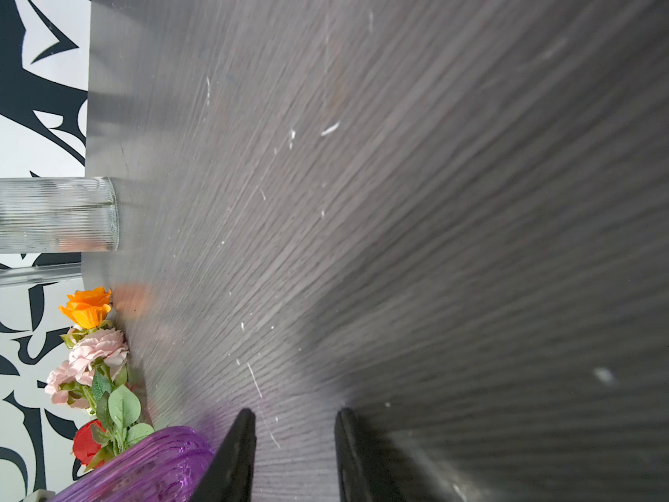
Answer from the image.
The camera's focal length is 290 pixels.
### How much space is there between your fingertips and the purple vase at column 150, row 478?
13.1 cm.

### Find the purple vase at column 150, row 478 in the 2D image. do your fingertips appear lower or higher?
Higher.

